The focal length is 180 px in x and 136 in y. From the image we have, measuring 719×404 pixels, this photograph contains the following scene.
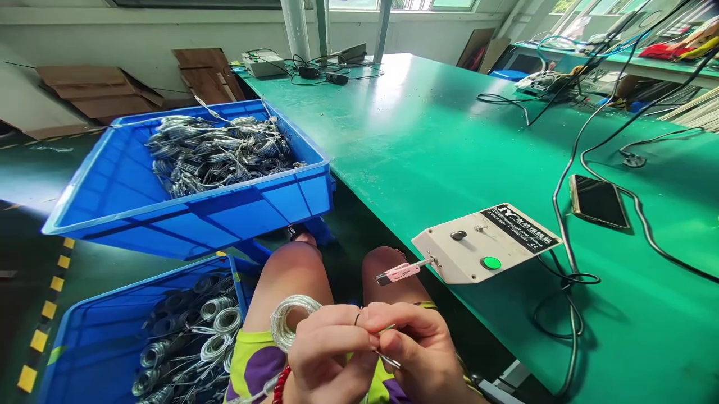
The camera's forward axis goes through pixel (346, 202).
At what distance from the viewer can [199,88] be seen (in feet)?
5.822

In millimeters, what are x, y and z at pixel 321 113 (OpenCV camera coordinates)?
(-82, -382, 574)

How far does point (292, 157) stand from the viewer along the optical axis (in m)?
0.601

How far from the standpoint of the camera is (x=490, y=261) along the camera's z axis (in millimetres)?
202

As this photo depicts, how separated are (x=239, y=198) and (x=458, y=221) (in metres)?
0.358

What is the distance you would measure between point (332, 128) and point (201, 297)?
1059 millimetres

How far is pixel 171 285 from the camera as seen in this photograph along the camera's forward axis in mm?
768

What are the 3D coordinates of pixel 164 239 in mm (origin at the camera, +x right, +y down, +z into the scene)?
(-358, 98, 349)

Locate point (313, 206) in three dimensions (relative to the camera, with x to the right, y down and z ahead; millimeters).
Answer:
(-95, 17, 493)

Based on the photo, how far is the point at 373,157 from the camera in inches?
16.89

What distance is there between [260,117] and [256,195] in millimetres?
482

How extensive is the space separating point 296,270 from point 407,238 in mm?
207

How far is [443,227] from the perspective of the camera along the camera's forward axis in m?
0.241

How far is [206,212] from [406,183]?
0.383 m

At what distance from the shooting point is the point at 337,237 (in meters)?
1.002

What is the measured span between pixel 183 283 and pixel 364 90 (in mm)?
1335

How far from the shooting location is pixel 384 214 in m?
0.319

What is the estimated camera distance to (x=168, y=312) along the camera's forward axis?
822 mm
